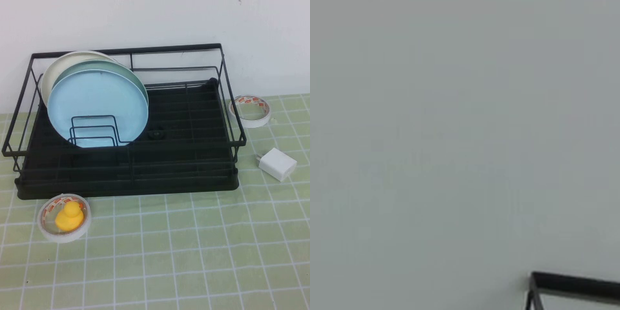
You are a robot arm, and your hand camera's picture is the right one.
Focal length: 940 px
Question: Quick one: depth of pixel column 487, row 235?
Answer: 68.6 cm.

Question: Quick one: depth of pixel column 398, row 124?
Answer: 66.8 cm.

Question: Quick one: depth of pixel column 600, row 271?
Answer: 69.2 cm.

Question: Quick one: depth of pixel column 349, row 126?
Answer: 66.8 cm.

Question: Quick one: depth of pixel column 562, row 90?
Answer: 66.4 cm.

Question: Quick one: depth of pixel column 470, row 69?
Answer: 66.1 cm.

